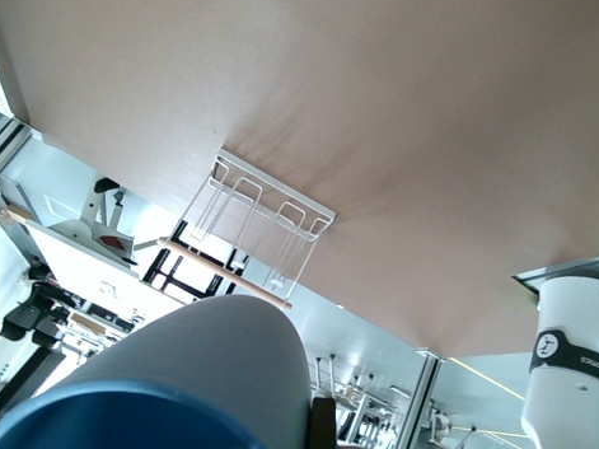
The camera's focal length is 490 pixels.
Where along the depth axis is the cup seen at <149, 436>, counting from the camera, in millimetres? 177
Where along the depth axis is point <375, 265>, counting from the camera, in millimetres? 994
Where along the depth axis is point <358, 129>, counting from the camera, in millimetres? 653
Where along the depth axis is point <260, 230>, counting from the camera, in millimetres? 1061
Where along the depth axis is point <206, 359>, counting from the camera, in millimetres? 127
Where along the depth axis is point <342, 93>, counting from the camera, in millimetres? 608
